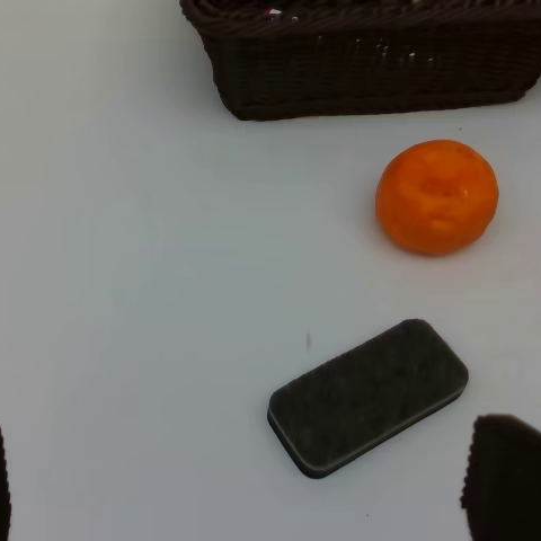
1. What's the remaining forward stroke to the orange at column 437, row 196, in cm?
The orange at column 437, row 196: 30.3 cm.
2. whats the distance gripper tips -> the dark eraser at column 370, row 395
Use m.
The fingertips are 0.270 m from the dark eraser at column 370, row 395.
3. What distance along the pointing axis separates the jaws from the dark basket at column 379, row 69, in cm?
About 39.6 cm, forward only.
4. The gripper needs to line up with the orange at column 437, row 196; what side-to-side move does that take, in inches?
5.3 in right.
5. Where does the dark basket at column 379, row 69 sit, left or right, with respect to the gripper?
Easy: right.
